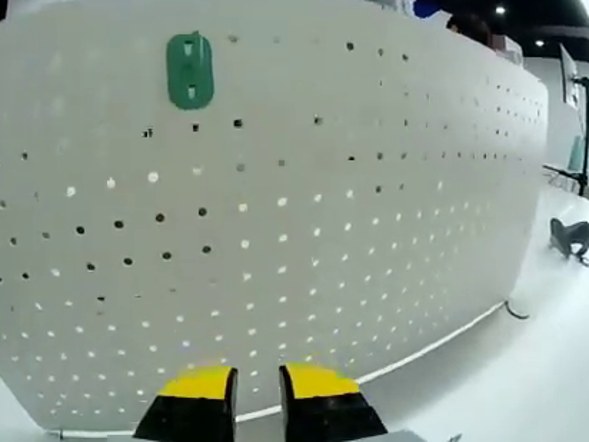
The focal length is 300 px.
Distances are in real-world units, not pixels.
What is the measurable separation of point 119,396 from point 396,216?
0.28 meters

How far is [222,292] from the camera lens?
0.20 metres

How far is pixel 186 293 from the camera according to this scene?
7.45 inches

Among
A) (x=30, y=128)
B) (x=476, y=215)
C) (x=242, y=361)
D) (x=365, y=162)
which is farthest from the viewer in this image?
(x=476, y=215)

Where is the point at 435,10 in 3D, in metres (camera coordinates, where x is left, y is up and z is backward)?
(-1.926, 2.658, -2.888)

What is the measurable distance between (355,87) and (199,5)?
0.367ft

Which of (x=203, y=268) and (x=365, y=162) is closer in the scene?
(x=203, y=268)

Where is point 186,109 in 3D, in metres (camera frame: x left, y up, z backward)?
(0.058, 0.062, -0.151)

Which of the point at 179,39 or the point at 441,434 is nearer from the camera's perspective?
the point at 179,39

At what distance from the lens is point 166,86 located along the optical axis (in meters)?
0.14

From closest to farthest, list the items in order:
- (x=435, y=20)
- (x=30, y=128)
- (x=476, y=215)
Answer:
(x=30, y=128), (x=476, y=215), (x=435, y=20)

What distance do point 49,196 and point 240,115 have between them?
0.408ft

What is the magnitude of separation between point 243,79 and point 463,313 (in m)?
0.40

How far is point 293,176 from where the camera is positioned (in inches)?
7.54

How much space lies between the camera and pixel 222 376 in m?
0.10

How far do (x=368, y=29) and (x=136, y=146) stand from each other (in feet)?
0.56

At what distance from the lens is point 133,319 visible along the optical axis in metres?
0.18

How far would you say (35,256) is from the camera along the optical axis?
13.8 cm

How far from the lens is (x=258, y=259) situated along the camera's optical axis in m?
0.20

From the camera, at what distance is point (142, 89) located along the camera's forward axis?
137 mm

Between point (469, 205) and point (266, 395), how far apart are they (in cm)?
28.1

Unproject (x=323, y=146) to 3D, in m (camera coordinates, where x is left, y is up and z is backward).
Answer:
(-0.020, 0.048, -0.192)

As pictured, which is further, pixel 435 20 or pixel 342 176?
pixel 435 20
